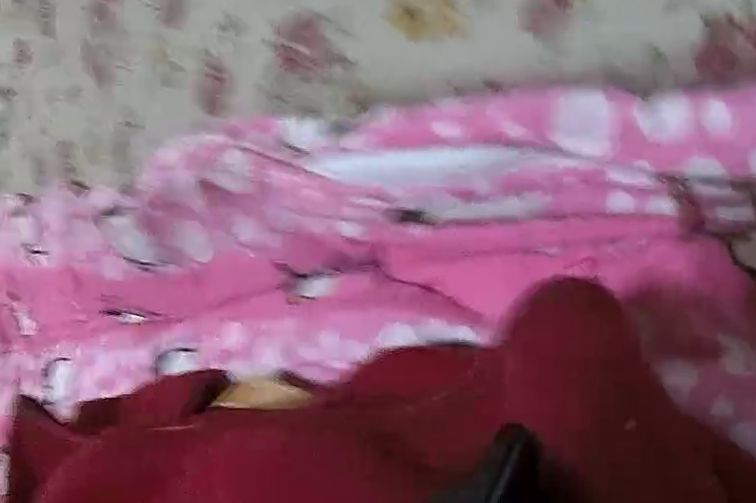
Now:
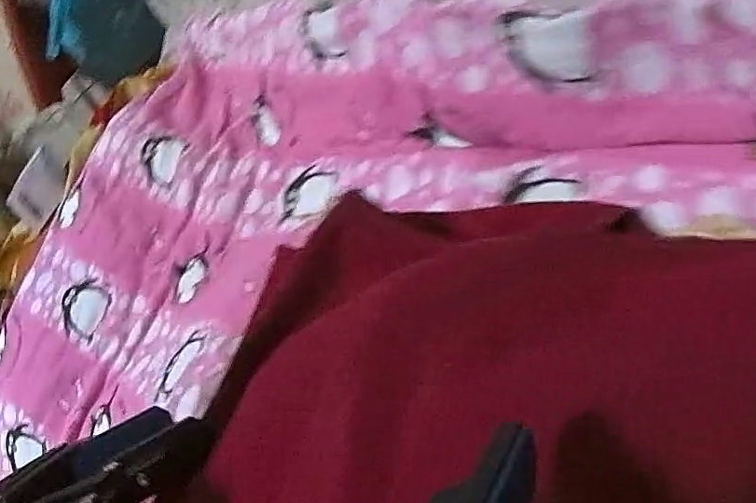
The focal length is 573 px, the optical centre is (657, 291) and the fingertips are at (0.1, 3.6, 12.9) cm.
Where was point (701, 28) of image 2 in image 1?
[202, 199]
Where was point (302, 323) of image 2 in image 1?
out of view
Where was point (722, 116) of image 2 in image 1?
[256, 269]
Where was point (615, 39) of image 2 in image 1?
[164, 223]
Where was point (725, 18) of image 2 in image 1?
[215, 183]
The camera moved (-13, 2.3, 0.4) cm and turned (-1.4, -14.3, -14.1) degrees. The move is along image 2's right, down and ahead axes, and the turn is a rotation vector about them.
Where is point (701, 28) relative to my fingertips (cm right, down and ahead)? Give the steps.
Match in image 1: (202, 199)
Lens distortion: too large to triangulate
Estimated depth: about 19.9 cm
Right of the camera: about 1.7 cm
Down from the camera: about -9.9 cm
From the fingertips = (right, down, depth) - fingertips = (1.7, -9.9, 19.9) - (0.1, 3.6, 12.9) = (1.6, -13.5, 7.0) cm
Would the fingertips close on that exact spot? no
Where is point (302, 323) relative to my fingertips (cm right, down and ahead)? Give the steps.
Match in image 1: out of view, so can't triangulate
Estimated depth: about 19.1 cm
Right of the camera: about -13.7 cm
Down from the camera: about 1.3 cm
From the fingertips = (right, down, depth) - fingertips = (-13.7, 1.3, 19.1) - (0.1, 3.6, 12.9) = (-13.8, -2.3, 6.2) cm
Would the fingertips close on that exact spot? no
